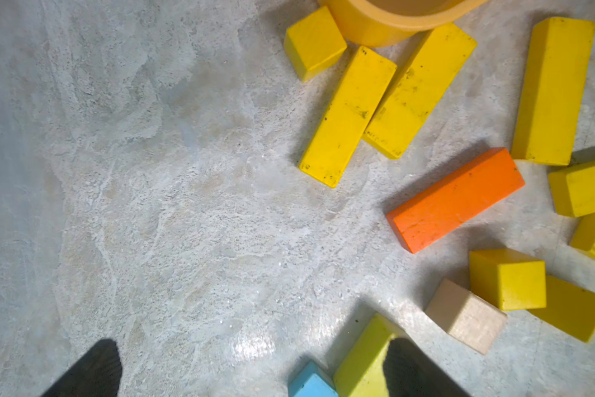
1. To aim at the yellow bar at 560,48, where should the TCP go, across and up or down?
8.1 inches right, 2.7 inches up
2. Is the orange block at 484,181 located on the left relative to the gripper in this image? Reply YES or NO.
NO
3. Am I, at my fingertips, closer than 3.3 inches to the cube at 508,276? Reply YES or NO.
NO
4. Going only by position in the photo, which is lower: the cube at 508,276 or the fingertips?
the fingertips
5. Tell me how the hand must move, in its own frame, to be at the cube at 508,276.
6.5 inches right, 2.1 inches down, 3.3 inches forward
